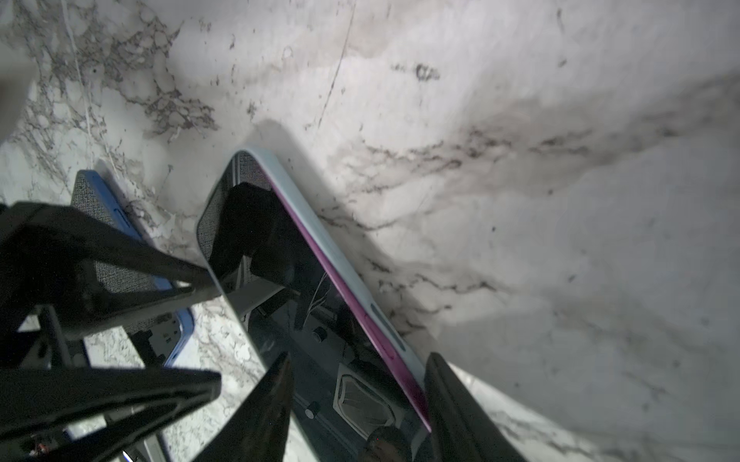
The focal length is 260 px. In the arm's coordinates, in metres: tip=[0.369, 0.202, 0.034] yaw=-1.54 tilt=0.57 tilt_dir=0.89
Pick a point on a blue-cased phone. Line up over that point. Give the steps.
Blue-cased phone: pixel (182, 320)
Where the gripper would land: (369, 352)
Gap right in the image: about -0.134 m
Gap up in the image: about -0.017 m (as if seen from straight overhead; perspective puts the point's pixel above the landing spot)
Image right, in the arm's axes = (cos(yaw), sin(yaw)) = (cos(-1.54), sin(-1.54)) = (0.031, -1.000)
Image up, in the arm's axes = (-sin(yaw), cos(yaw)) = (1.000, 0.031)
Move = gap right * image right + gap up * image up = -0.134 * (0.031, -1.000) + (-0.017) * (1.000, 0.031) = (-0.021, 0.133) m
New position = tip + move = (0.369, 0.202) + (-0.021, 0.133) = (0.348, 0.335) m
Length of the move = sqrt((-0.021)^2 + 0.133^2) = 0.135 m
Already lined up (within 0.02 m)? 0.135 >= 0.02, so no
